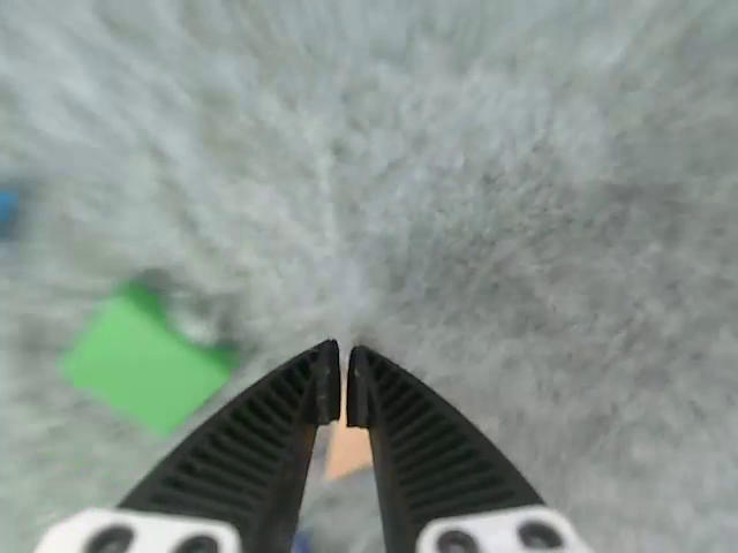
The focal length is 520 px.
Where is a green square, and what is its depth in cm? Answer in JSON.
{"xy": [140, 363], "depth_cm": 13.9}
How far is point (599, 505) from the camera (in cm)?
17.3
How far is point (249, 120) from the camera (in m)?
0.120
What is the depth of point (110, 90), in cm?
11.7
